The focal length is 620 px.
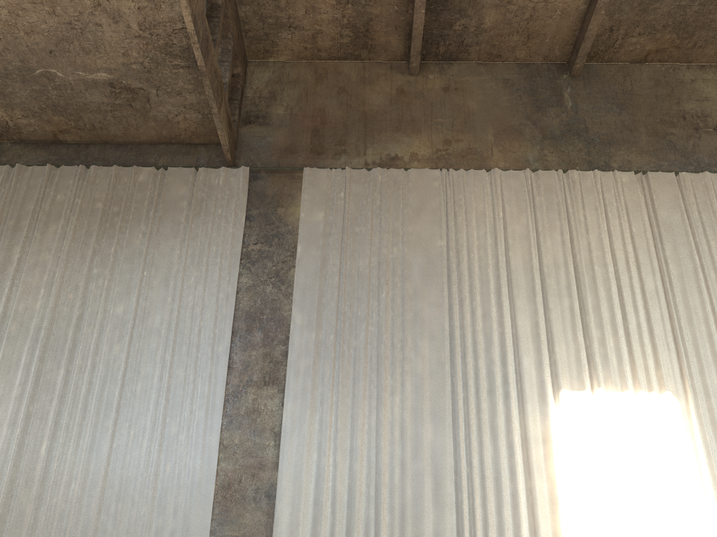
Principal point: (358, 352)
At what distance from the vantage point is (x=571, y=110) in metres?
11.9

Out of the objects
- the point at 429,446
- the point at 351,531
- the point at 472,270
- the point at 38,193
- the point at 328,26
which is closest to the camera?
the point at 351,531

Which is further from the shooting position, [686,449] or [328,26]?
[328,26]

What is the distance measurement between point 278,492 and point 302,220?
185 inches

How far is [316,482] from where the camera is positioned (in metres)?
8.86

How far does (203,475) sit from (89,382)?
2.38 meters

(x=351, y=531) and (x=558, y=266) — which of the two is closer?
(x=351, y=531)

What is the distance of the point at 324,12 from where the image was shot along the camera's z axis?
11462mm

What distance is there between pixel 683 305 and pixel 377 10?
7.58 meters

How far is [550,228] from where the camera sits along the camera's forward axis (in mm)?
10564

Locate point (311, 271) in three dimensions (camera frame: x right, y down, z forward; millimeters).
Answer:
(-787, -1333, 10243)

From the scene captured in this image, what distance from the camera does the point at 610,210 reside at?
1068 centimetres

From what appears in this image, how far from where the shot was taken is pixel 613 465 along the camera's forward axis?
8802mm

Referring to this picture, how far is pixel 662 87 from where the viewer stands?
12.1m

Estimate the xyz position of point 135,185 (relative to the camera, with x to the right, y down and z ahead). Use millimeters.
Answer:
(-3994, -2976, 11021)

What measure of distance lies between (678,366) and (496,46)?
709 cm

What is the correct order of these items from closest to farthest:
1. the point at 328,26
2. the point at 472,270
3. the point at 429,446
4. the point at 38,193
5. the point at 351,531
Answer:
the point at 351,531 → the point at 429,446 → the point at 472,270 → the point at 38,193 → the point at 328,26

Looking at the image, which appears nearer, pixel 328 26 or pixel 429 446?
pixel 429 446

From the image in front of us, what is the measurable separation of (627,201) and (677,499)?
17.0 feet

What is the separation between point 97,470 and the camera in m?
8.93

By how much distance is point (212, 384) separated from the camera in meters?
9.46

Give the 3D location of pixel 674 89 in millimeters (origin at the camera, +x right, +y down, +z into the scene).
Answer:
(6204, -5158, 12076)

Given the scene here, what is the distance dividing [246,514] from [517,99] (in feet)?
30.2
